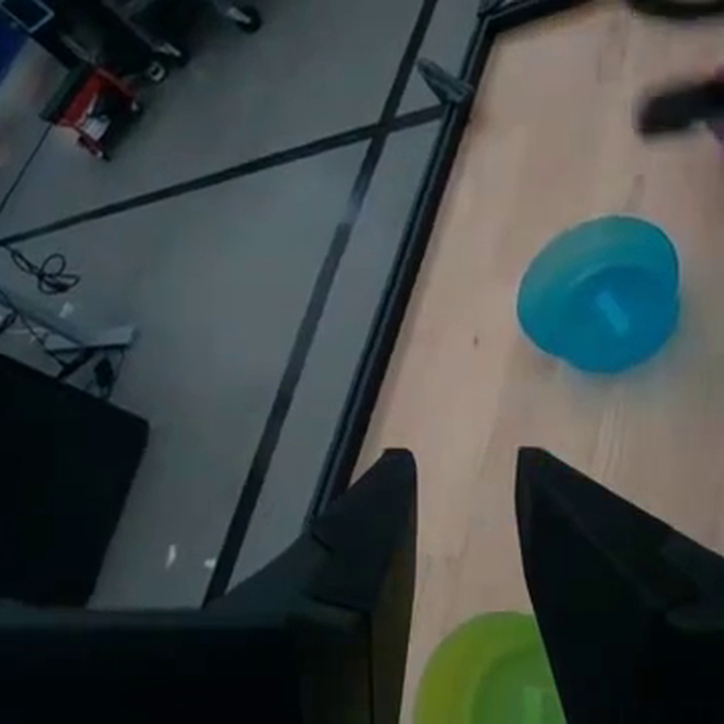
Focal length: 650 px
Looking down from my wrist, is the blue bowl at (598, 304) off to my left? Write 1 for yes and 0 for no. 0
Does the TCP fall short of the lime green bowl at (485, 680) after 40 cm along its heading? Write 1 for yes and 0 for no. 0
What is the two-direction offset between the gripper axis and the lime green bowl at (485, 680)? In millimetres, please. 35 mm right, 275 mm down.
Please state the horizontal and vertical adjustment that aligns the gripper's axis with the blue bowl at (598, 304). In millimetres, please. 130 mm right, 69 mm down.
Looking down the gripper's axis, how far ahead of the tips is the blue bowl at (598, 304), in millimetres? 391 mm.
